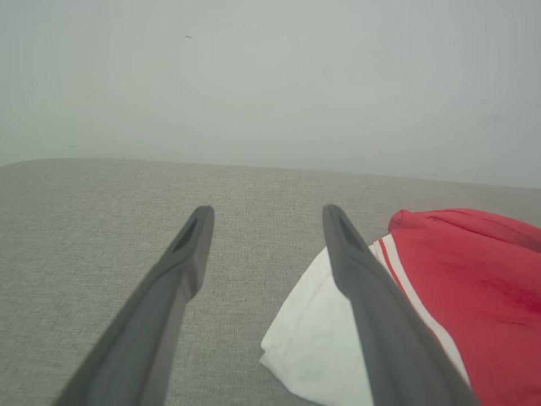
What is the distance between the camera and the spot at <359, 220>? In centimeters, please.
30.8 cm
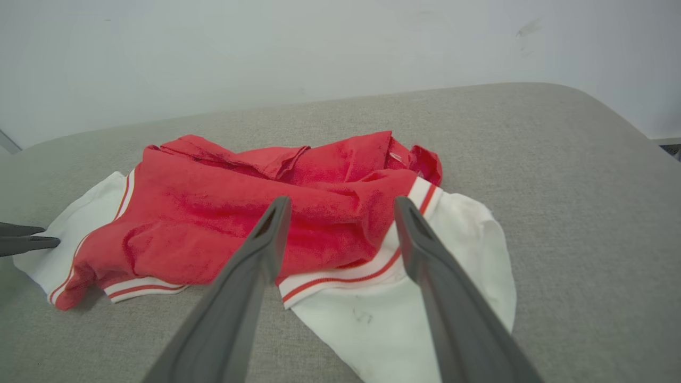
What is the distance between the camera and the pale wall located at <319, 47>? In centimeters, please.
54.2 cm
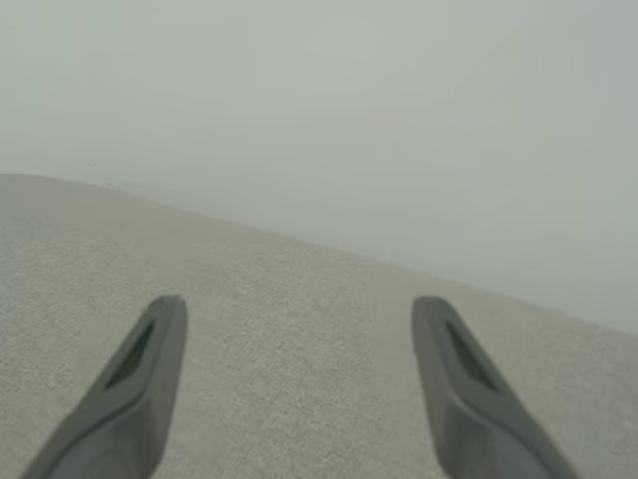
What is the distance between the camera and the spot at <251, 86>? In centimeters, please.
68.7 cm
